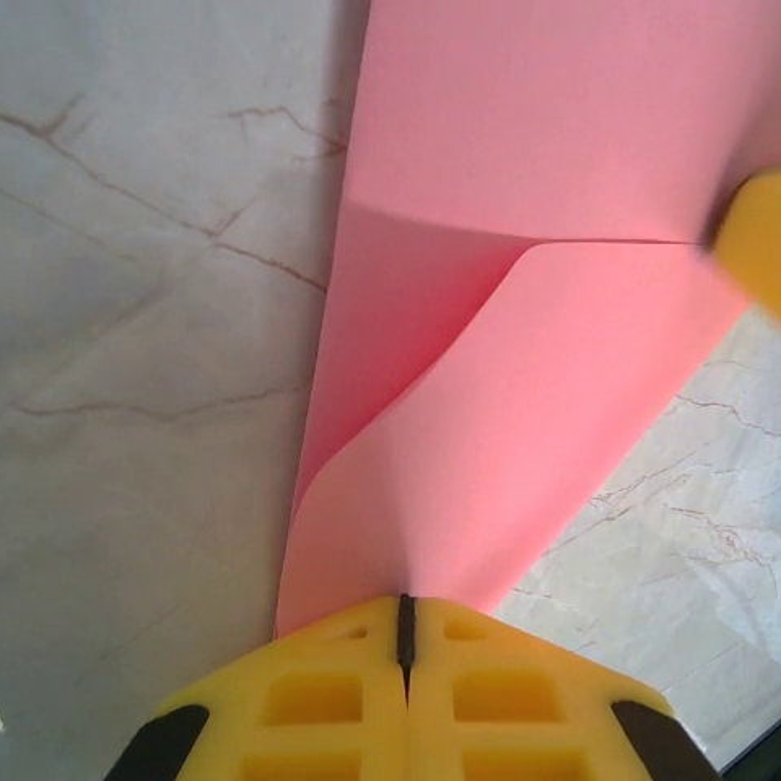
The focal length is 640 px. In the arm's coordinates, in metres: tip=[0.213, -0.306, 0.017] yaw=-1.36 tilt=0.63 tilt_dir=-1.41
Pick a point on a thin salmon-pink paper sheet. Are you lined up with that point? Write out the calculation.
Thin salmon-pink paper sheet: pixel (549, 153)
Where the gripper would land if it went straight down: (396, 623)
Error right in the picture: about 0.020 m
Error up in the picture: about 0.064 m
Picture right, in the arm's axes = (cos(yaw), sin(yaw)) = (cos(-1.36), sin(-1.36)) = (0.209, -0.978)
Picture up, in the arm's axes = (-sin(yaw), cos(yaw)) = (0.978, 0.209)
Move = error right * picture right + error up * picture up = 0.020 * (0.209, -0.978) + 0.064 * (0.978, 0.209) = (0.067, -0.006) m
New position = tip + move = (0.213, -0.306) + (0.067, -0.006) = (0.280, -0.312) m
Distance to move = sqrt(0.067^2 + (-0.006)^2) = 0.067 m
Lined up (within 0.02 m)? 0.067 >= 0.02, so no
